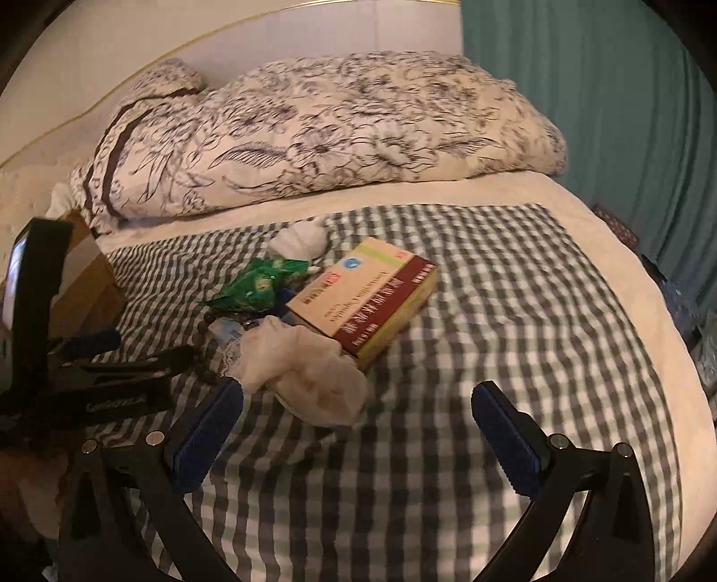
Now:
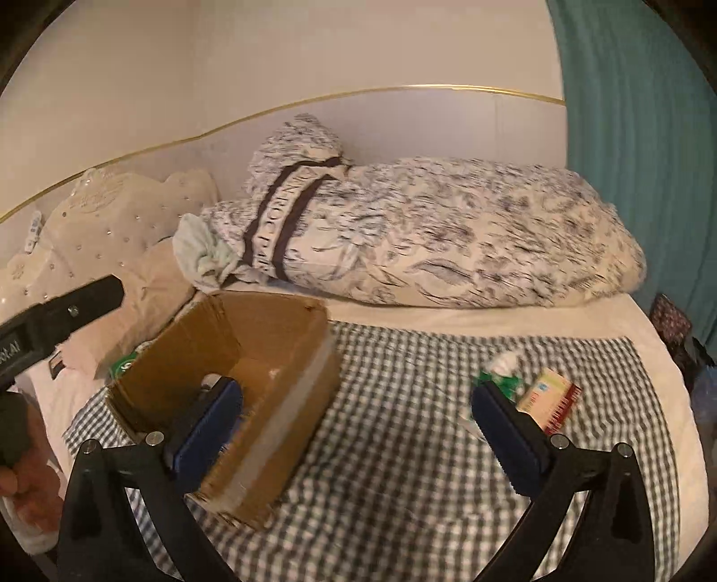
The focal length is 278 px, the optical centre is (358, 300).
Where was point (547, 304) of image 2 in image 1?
[409, 177]
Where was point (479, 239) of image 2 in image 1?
[302, 113]
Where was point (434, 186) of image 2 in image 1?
[268, 81]
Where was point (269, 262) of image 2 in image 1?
[101, 202]
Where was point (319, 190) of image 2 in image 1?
[146, 117]
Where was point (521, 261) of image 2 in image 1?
[357, 125]
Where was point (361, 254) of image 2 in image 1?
[169, 163]
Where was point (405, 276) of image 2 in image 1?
[210, 173]
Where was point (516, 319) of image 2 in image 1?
[357, 196]
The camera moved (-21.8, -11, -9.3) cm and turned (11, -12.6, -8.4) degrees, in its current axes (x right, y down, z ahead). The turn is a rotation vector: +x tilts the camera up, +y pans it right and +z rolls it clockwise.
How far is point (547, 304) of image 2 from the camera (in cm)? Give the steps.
Match in image 1: (409, 177)
Lens distortion: too large to triangulate
Estimated depth: about 50.5 cm
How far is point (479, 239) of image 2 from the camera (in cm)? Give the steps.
Match in image 1: (302, 113)
Lens distortion: too large to triangulate
Estimated depth: about 53.5 cm
